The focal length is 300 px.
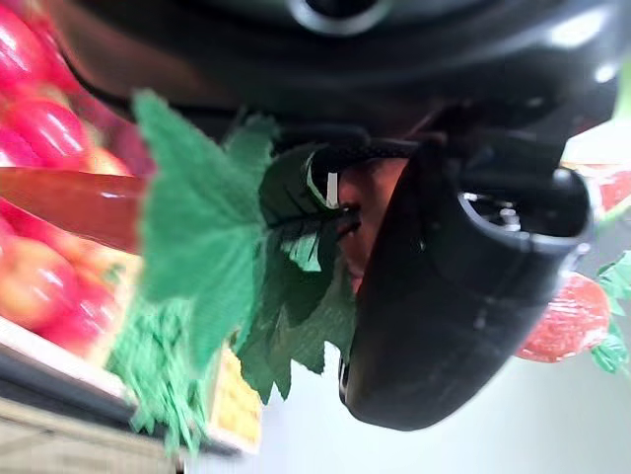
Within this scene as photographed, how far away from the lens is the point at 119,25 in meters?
0.041

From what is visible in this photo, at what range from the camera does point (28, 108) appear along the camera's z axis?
253 mm

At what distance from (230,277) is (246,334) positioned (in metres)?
0.019

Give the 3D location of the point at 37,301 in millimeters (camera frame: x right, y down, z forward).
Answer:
(-238, 40, 240)

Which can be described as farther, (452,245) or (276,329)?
(276,329)

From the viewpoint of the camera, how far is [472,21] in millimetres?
39

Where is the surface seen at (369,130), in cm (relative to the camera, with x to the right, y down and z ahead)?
(0.7, -2.2, 5.5)

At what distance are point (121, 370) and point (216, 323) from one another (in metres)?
0.389

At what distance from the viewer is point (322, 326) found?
81mm

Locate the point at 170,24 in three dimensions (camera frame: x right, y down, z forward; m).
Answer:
(-0.022, -0.031, 0.040)

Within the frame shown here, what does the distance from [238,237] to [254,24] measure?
37 mm

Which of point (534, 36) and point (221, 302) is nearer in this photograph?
point (534, 36)

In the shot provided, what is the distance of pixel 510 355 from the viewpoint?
0.065 metres

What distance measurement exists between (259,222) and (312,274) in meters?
0.021

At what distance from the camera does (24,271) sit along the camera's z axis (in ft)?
0.760

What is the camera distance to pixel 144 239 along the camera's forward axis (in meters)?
0.053

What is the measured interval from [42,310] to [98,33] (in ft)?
0.978

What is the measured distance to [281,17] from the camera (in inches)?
1.52

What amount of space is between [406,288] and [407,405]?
38 millimetres

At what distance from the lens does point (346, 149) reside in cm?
6.7

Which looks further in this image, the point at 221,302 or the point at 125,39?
the point at 221,302
